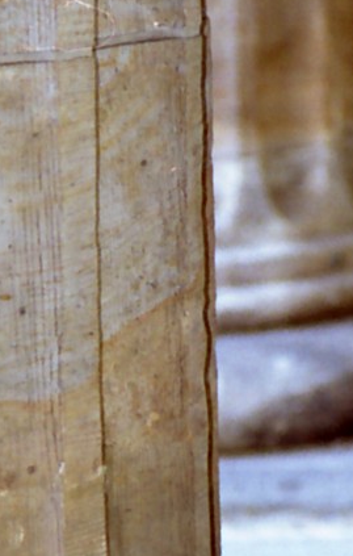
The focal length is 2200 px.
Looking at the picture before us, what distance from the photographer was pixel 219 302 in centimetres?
598

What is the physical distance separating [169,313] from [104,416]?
16 centimetres

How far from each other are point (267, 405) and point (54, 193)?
142 inches

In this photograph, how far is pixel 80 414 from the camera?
7.87 feet

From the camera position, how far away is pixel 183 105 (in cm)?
250

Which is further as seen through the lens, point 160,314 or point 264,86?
point 264,86

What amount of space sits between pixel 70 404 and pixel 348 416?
3656 mm

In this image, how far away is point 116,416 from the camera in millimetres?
2454

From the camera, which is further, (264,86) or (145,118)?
(264,86)

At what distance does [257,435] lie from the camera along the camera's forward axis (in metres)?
5.91

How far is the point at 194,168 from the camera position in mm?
2534

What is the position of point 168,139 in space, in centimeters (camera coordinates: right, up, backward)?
(-1, 15, -248)

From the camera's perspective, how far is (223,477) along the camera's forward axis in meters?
5.79

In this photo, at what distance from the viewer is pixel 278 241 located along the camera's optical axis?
20.2ft

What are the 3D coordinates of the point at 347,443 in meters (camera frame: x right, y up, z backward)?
(0.46, -0.45, -6.00)

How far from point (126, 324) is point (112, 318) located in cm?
3

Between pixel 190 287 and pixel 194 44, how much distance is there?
28 cm

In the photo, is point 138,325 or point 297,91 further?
point 297,91

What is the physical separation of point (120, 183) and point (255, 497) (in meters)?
3.28

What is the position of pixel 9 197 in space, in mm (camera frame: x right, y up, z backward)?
(-175, 84, -2312)

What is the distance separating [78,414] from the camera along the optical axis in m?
2.39
